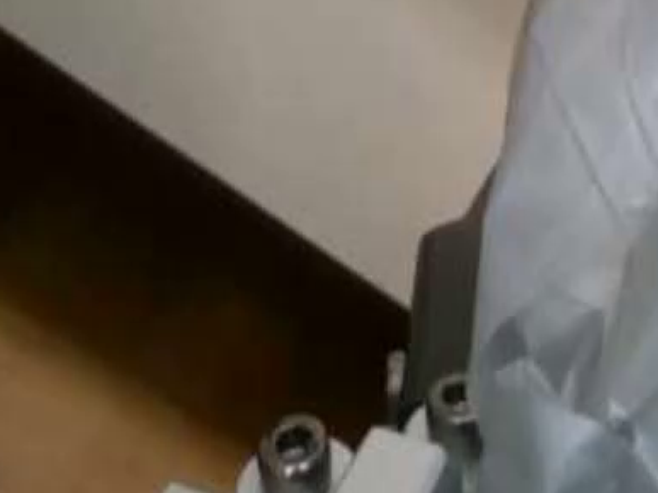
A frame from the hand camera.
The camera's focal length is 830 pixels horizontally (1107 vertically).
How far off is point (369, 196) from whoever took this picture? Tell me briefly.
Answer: Point (369, 196) sits about 13.2 inches away.
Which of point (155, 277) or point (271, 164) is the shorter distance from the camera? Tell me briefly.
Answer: Point (271, 164), it seems.
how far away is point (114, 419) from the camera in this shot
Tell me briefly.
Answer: It's roughly 21.3 inches from the lens.
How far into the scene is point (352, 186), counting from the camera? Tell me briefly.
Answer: I'd estimate 13.2 inches.
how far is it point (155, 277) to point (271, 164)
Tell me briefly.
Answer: Around 11.5 inches.
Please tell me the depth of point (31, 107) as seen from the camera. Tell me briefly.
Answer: Point (31, 107) sits about 25.1 inches away.
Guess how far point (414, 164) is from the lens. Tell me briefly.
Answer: Roughly 12.8 inches.
